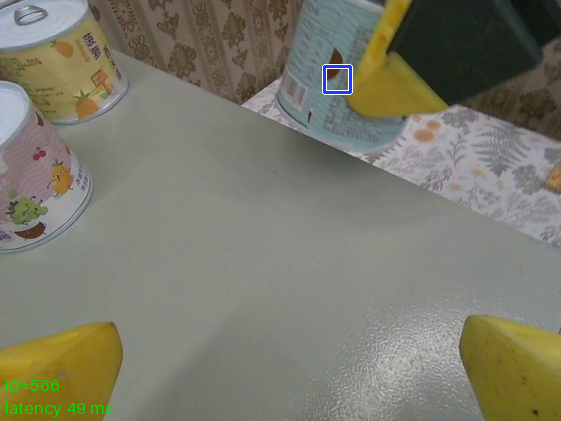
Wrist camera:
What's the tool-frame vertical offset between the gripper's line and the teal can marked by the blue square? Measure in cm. 5.8 cm up
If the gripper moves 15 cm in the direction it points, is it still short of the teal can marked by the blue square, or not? no
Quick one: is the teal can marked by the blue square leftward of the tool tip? no
